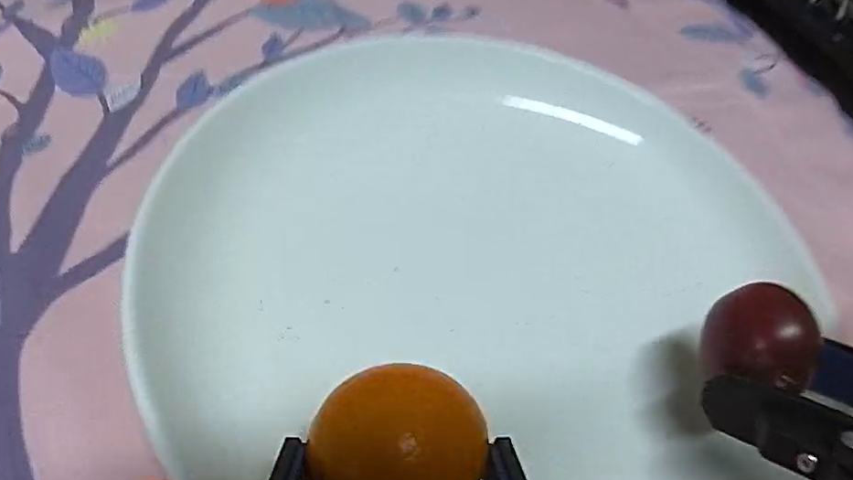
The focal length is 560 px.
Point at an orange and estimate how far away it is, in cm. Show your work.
Location: (400, 439)
Opposite edges: (307, 451), (485, 451)
Size in the image = 485 - 307 = 178 px
Physical size ~ 3.6 cm
Depth = focal length * physical size / size in the image = 560 * 3.6 / 178 = 11.3 cm
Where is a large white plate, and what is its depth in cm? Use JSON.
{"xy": [512, 219], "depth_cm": 21.5}
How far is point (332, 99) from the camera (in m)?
0.22
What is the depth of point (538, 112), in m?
0.24
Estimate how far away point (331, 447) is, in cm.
10.8
